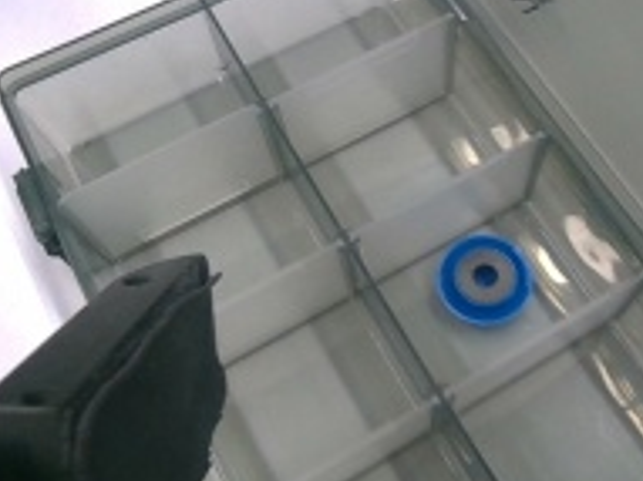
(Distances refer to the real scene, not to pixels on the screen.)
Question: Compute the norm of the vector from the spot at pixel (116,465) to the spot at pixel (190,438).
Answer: 1.6 cm

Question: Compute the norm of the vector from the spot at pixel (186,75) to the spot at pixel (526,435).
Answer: 16.3 cm

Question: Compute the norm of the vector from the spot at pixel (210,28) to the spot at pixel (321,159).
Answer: 5.4 cm

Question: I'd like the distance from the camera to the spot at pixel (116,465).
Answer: 7.1 cm

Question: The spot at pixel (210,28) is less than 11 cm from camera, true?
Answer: no

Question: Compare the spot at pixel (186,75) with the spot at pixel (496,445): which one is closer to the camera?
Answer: the spot at pixel (496,445)

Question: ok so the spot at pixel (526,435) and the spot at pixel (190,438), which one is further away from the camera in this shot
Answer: the spot at pixel (526,435)

